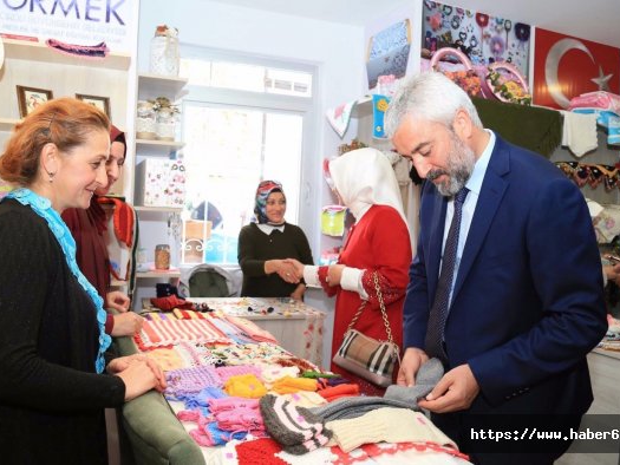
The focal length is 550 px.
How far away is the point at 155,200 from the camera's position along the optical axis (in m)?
3.84

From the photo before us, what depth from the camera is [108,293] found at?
2.47 metres

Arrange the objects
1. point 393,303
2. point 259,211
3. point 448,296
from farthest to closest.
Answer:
point 259,211 > point 393,303 > point 448,296

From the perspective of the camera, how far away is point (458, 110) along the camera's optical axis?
1.61m

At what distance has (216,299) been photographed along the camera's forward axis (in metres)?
3.96

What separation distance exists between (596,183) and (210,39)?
360 cm

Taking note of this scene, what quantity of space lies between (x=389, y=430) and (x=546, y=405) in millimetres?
555

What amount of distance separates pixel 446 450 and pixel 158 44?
11.4 feet

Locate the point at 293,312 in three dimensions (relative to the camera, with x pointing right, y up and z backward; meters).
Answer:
(-0.11, -0.53, -3.67)

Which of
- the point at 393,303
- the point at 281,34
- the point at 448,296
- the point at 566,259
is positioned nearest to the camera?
the point at 566,259

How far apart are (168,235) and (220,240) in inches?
26.2

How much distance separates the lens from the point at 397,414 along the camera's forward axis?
1368 mm

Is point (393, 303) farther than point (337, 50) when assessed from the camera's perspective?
No

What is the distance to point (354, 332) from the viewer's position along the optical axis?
8.38ft

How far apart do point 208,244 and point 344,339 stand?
277cm

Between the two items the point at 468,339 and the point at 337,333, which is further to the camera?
the point at 337,333

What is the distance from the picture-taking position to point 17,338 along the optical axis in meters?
1.12

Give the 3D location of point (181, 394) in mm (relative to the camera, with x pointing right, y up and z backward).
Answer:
(-360, -454, -1527)

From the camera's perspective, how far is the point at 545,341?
1.44 m

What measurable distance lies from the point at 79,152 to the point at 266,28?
4.09 m

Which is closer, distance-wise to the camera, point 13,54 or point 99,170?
point 99,170

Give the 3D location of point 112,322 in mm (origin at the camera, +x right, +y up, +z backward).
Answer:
(-717, -328, -1971)

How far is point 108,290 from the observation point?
2.54 m
